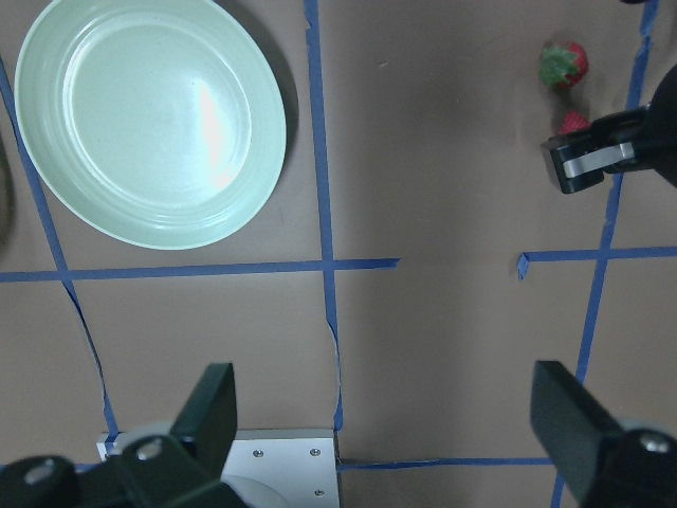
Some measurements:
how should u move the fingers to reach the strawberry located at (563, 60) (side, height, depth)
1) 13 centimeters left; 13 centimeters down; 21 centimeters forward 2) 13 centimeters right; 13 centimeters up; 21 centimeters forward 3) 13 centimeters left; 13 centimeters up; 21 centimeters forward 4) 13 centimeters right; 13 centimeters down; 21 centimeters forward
2
